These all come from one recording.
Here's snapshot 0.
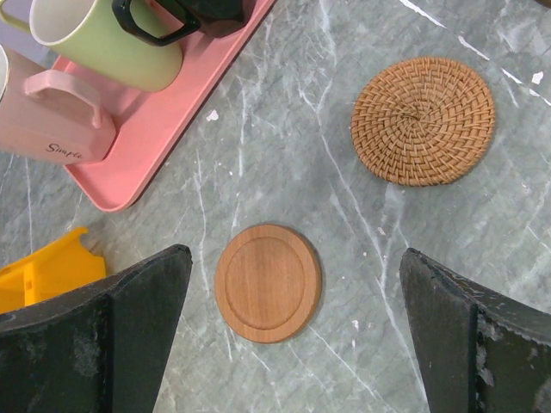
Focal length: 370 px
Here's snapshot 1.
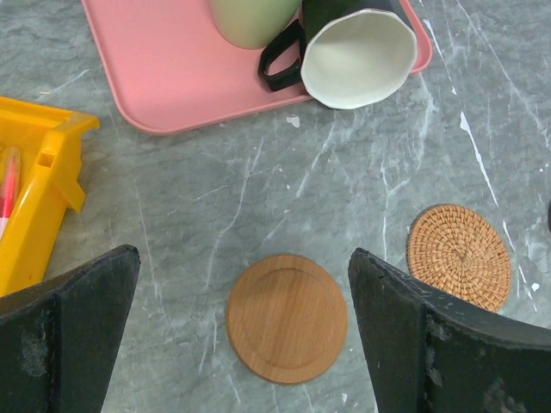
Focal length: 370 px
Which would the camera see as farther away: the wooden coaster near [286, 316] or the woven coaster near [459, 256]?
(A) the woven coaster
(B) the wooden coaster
A
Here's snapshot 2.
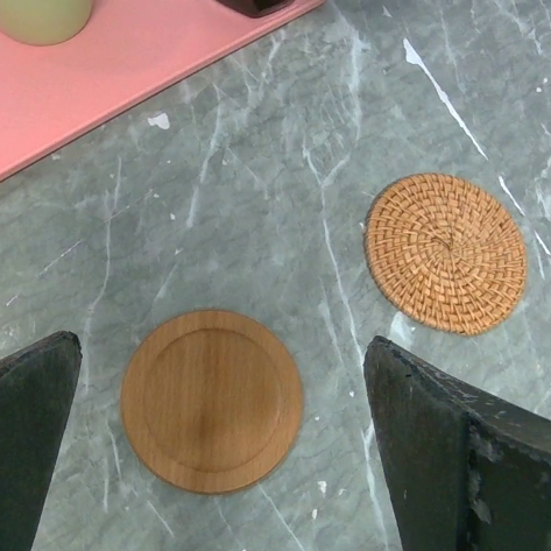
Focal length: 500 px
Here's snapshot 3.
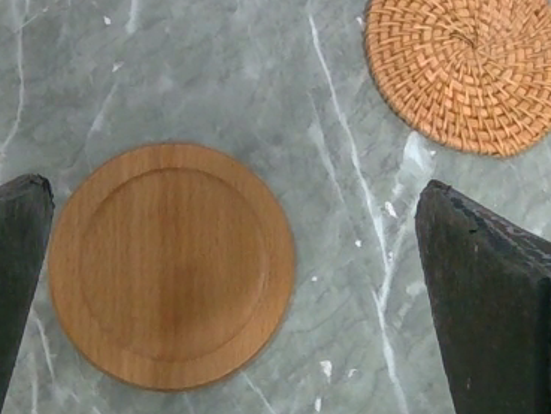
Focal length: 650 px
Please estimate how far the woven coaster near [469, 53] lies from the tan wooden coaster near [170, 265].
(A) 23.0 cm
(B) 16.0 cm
B
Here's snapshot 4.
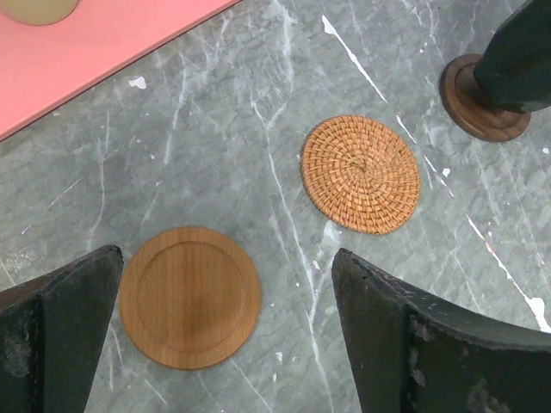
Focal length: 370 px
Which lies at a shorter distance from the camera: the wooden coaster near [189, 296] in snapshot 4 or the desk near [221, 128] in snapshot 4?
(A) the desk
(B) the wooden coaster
B
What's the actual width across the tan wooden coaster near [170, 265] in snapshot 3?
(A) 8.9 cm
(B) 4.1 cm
A
